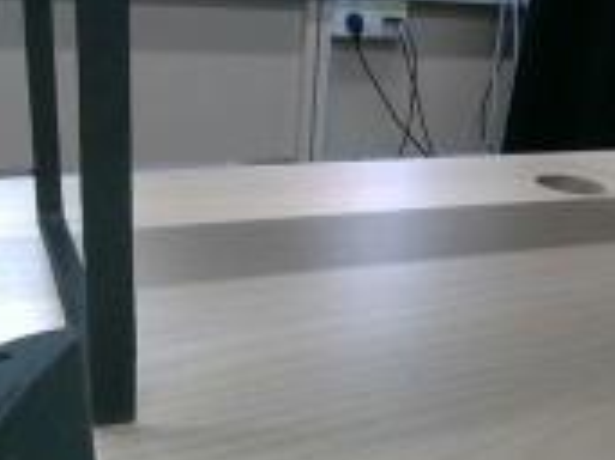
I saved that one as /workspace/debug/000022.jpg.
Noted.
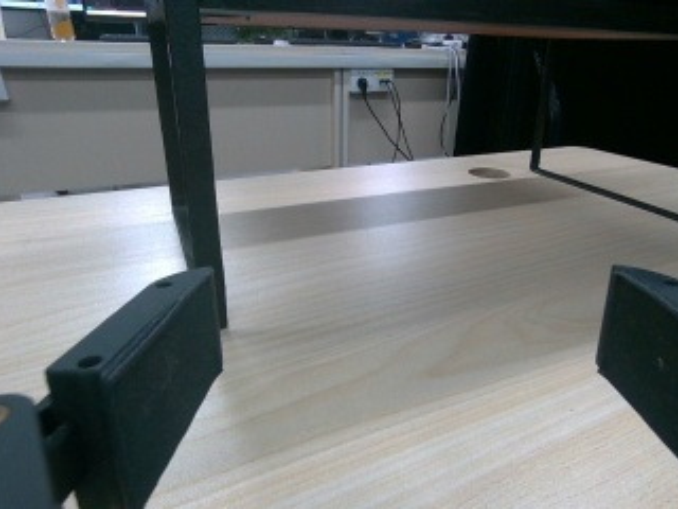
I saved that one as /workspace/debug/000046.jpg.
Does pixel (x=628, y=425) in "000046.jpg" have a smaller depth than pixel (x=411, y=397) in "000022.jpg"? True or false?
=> True
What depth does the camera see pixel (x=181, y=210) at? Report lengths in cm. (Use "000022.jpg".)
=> About 36.4cm
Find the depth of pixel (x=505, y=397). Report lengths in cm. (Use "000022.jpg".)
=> About 21.5cm
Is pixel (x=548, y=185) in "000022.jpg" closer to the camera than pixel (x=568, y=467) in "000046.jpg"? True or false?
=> False
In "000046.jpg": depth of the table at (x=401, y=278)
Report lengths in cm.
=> About 23.8cm
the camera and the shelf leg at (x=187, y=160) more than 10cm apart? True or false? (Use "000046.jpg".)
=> True
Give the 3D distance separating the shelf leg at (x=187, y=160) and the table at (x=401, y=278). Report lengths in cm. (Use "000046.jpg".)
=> About 12.2cm
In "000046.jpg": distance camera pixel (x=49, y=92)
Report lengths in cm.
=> About 121.9cm
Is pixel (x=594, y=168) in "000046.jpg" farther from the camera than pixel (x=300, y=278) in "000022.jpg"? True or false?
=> True
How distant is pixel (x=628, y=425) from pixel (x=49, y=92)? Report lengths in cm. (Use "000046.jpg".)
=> About 143.5cm
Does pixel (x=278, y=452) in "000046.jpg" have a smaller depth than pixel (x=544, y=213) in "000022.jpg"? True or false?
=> True
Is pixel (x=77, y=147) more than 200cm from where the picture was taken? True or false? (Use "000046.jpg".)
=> False
